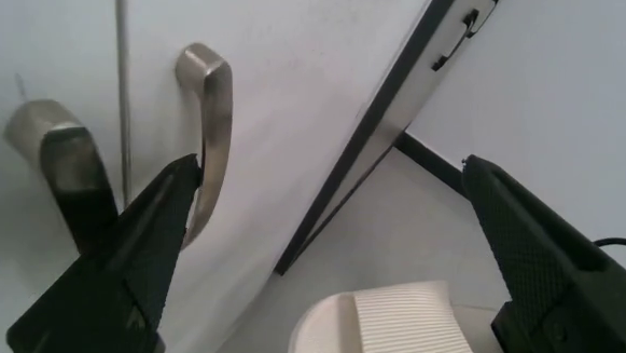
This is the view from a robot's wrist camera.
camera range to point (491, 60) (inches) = 43
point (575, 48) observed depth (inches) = 38
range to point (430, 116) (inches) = 48
